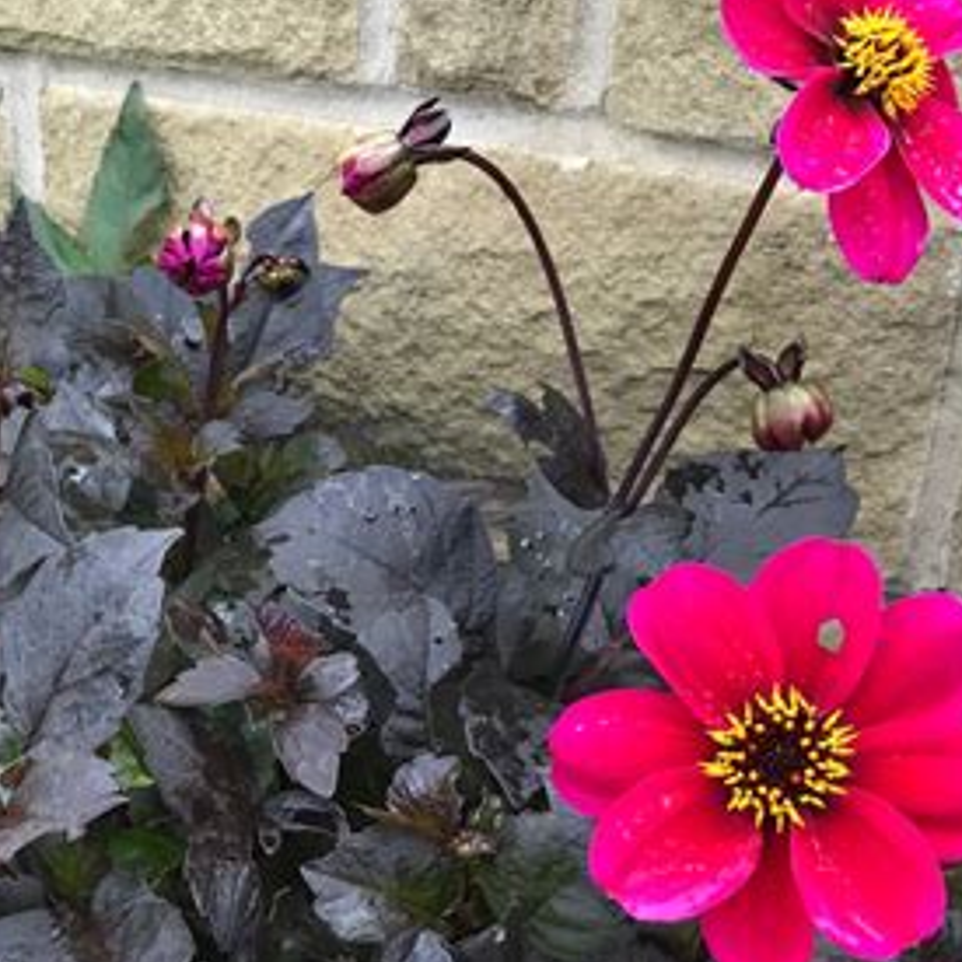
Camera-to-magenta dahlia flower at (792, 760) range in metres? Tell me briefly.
Somewhere near 0.70 m.
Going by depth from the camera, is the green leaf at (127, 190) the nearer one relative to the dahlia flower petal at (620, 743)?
No.
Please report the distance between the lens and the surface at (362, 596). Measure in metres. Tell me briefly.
Roughly 0.82 m from the viewpoint.
